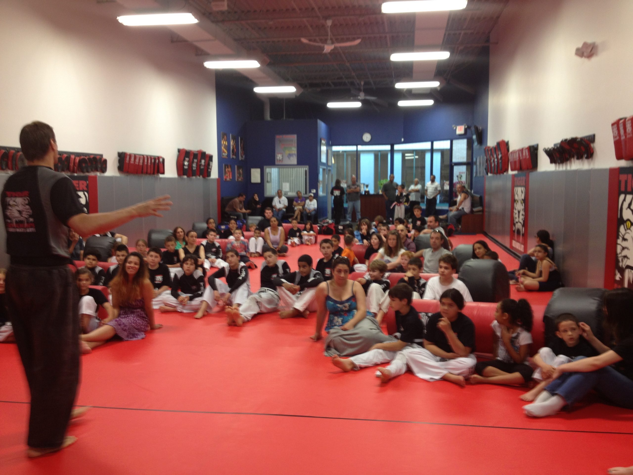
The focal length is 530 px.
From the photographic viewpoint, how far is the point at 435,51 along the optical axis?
13906 mm

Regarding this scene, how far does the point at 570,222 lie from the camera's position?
806cm

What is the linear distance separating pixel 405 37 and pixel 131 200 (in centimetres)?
941

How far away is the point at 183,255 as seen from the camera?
960cm

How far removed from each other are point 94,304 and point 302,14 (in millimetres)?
9853

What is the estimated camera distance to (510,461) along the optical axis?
3.38m

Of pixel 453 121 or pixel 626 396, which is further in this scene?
pixel 453 121

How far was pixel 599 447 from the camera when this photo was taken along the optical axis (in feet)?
11.6

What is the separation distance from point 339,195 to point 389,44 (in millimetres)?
6062

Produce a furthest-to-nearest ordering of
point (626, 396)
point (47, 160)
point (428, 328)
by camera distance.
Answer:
point (428, 328), point (626, 396), point (47, 160)

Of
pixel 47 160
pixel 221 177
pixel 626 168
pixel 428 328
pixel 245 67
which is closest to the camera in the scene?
pixel 47 160

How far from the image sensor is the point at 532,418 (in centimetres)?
401

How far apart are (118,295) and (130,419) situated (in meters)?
2.39

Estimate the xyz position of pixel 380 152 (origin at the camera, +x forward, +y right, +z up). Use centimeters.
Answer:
(2550, 309, 410)

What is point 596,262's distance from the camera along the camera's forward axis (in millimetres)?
6918

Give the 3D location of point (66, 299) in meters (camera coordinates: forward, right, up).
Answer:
(3.17, -1.49, -0.37)

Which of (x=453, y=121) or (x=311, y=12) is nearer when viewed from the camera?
(x=311, y=12)

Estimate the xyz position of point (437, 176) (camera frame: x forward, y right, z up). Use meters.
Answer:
(24.42, 5.55, 2.82)

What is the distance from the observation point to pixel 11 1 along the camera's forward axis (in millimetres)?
8969

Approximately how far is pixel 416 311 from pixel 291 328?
1938 mm

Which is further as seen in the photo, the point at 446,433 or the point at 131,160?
the point at 131,160

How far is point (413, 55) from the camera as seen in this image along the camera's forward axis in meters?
13.1

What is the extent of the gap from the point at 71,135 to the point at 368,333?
825 cm
